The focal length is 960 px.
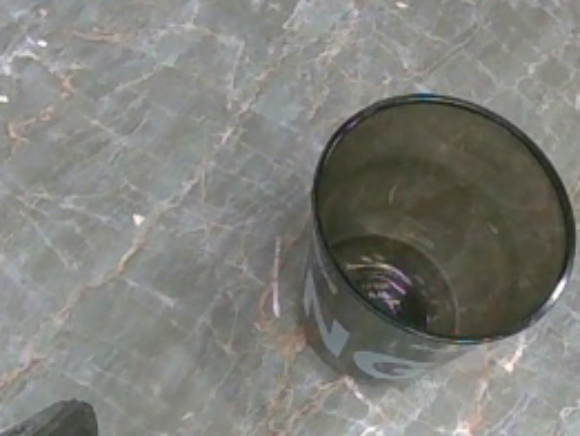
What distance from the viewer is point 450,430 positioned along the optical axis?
373 mm

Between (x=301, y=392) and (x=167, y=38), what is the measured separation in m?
0.167

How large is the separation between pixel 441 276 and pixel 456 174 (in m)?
0.056

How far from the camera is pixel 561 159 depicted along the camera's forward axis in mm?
441

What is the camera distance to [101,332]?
1.203ft

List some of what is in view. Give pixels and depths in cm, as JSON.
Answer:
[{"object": "open cup", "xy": [441, 239], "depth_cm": 38.1}]

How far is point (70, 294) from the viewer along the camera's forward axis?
1.218 ft

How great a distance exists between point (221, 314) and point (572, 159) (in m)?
0.183

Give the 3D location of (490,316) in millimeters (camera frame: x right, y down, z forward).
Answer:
(74, 37, 347)

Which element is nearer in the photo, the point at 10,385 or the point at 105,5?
the point at 10,385

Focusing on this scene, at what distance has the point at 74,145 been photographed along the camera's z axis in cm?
39.9

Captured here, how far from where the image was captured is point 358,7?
458 millimetres

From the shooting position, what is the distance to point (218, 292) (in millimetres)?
382

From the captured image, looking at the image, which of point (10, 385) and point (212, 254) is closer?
point (10, 385)

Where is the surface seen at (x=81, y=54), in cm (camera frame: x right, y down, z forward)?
(-8.7, -6.8, 41.9)

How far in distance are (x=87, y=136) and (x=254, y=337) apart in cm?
10.7

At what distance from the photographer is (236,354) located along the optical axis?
37.2 centimetres
